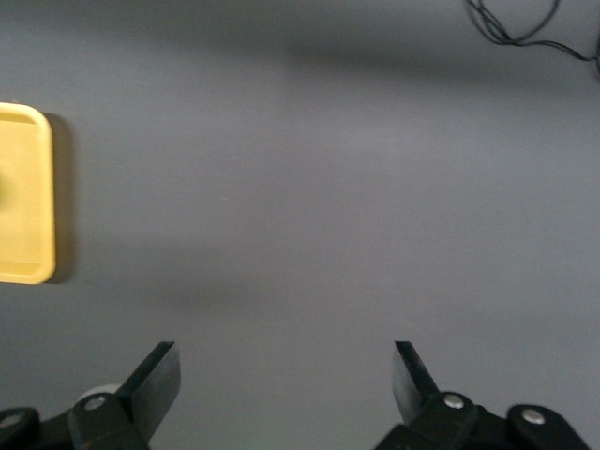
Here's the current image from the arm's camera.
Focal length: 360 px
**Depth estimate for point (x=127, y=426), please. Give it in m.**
Point (x=127, y=426) sits about 0.091 metres away.

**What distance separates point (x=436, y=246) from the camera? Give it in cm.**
Roughly 58.3 centimetres.

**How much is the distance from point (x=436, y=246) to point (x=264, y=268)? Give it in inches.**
That's roughly 11.0 inches.

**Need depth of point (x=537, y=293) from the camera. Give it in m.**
It's roughly 0.601 metres from the lens.

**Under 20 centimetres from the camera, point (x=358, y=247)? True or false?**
False

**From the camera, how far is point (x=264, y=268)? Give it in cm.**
Maybe 58.4 centimetres.

